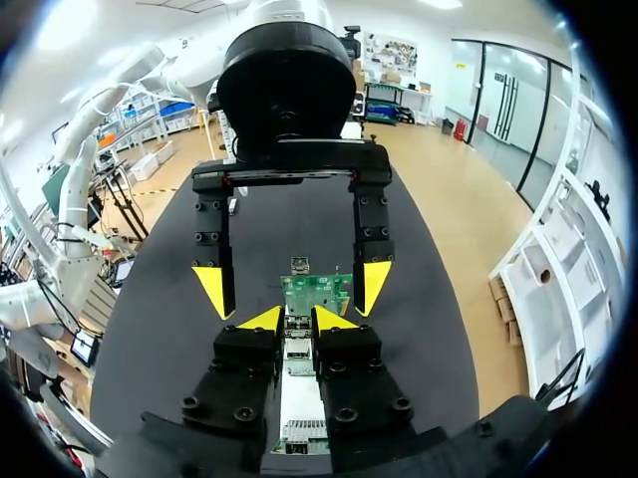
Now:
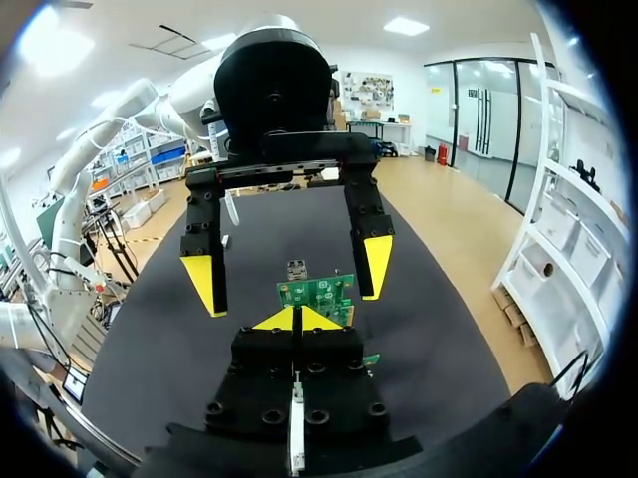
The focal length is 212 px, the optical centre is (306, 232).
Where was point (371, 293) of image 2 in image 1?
[362, 310]
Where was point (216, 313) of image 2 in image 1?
[226, 316]
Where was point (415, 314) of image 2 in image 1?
[406, 302]
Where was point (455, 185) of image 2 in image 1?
[468, 164]
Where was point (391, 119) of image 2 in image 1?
[411, 86]
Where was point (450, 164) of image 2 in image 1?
[466, 141]
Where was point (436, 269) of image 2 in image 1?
[434, 259]
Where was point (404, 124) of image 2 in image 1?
[424, 93]
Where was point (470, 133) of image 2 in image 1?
[491, 115]
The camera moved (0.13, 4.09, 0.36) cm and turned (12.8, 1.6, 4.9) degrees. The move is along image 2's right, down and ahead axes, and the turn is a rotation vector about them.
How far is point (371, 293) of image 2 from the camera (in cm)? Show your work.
Match in image 1: (362, 310)
Lens distortion: small
Corrected for the turn = (362, 310) rotated by (-12.8, -1.6, -4.9) degrees = (371, 363)
Shift in y = 363 - 293 = 70 px
Pixels from centre = 363 - 232 = 131 px
Depth = (focal length * move down - pixels from centre * move ahead) / shift = (212 * 4.09 - 131 * 0.36) / 70 = (867.08 - 47.16) / 70 = 819.92 / 70 = 11.7 cm
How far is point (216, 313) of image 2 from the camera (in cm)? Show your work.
Match in image 1: (226, 316)
Lens distortion: too large to triangulate
Estimated depth: about 10.8 cm
